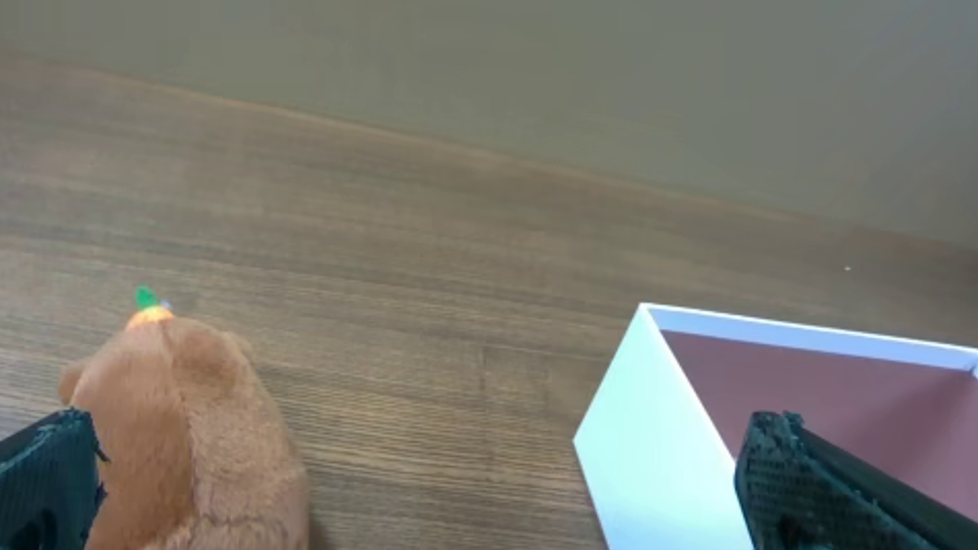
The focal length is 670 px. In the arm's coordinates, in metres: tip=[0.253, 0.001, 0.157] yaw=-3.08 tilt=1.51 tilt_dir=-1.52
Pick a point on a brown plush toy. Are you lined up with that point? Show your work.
Brown plush toy: at (202, 516)
Going straight down, the gripper lands: below the image
Gap right in the image ≈ -0.040 m
Gap up in the image ≈ 0.055 m
Image right, in the arm's axes = (cos(yaw), sin(yaw)) = (cos(-3.08), sin(-3.08)) = (-0.998, -0.062)
Image up, in the arm's axes = (-sin(yaw), cos(yaw)) = (0.062, -0.998)
Move = gap right * image right + gap up * image up = -0.040 * (-0.998, -0.062) + 0.055 * (0.062, -0.998) = (0.043, -0.052) m
Target = tip + move = (0.253, 0.001) + (0.043, -0.052) = (0.296, -0.051) m
Length of the move = sqrt(0.043^2 + (-0.052)^2) = 0.067 m
Lined up (within 0.02 m)? 0.067 >= 0.02, so no
